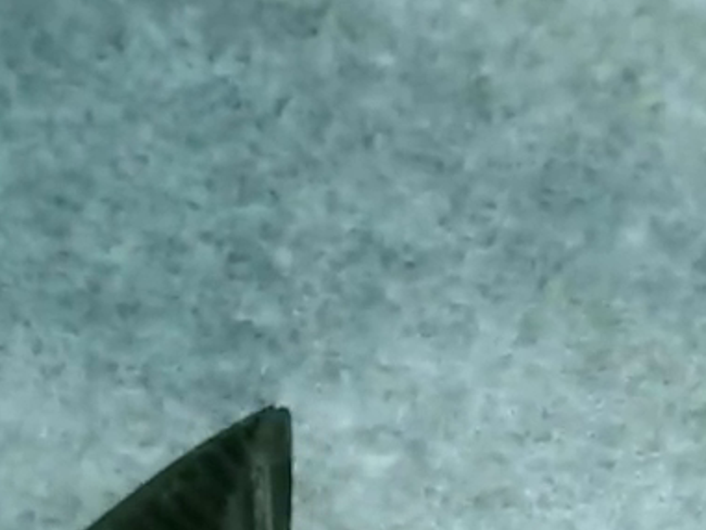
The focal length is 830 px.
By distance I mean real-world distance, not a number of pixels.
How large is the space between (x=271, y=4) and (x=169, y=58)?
0.053 ft

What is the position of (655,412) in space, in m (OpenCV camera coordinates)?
(0.048, 0.023, 0.133)

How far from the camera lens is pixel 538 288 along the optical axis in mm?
127

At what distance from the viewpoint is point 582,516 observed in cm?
13.7

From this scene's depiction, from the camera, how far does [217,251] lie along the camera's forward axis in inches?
4.88

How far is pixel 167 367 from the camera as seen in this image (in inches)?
5.04

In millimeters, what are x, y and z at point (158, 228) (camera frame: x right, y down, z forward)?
(-29, -5, 123)

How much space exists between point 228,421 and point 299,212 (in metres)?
0.035

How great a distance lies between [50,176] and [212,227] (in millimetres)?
24

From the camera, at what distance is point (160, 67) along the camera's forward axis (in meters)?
0.117

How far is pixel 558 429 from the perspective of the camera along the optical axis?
133mm

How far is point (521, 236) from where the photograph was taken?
0.124 metres

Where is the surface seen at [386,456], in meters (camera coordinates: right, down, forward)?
(0.005, 0.031, 0.132)

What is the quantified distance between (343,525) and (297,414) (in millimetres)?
21

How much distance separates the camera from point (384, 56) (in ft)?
0.383

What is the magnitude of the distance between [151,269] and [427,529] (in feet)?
0.199

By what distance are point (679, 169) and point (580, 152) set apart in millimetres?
15

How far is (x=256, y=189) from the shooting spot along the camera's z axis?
122mm
